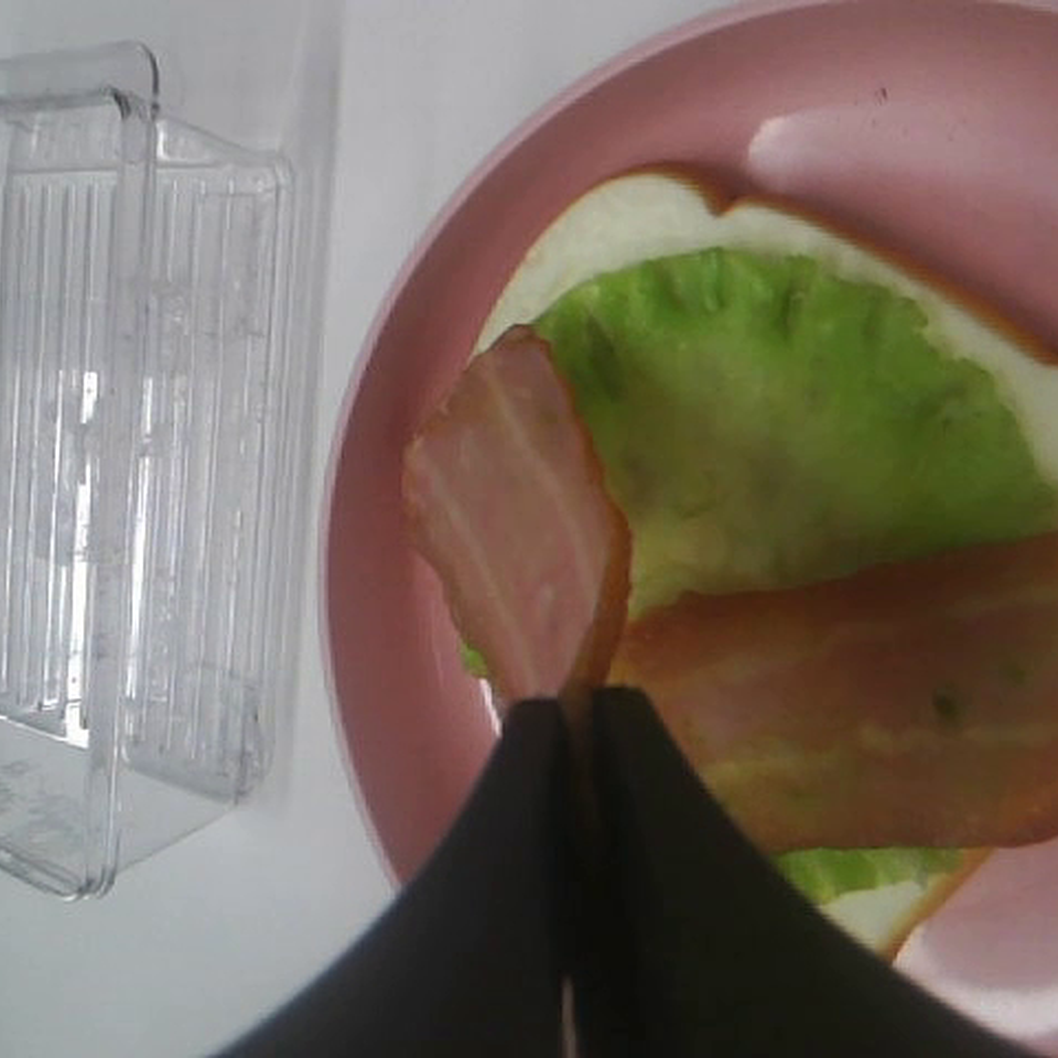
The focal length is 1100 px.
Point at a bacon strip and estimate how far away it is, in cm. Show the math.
Position in the image: (1006, 693)
Edges: (932, 558), (986, 844)
Size in pixels = √((986 - 932)² + (844 - 558)²) = 291 px
Physical size ≈ 4.3 cm
Depth = focal length × physical size / size in pixels = 1100 × 4.3 / 291 = 16.3 cm
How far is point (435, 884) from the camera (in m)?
0.08
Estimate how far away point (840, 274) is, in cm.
18.0
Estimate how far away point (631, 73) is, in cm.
19.6
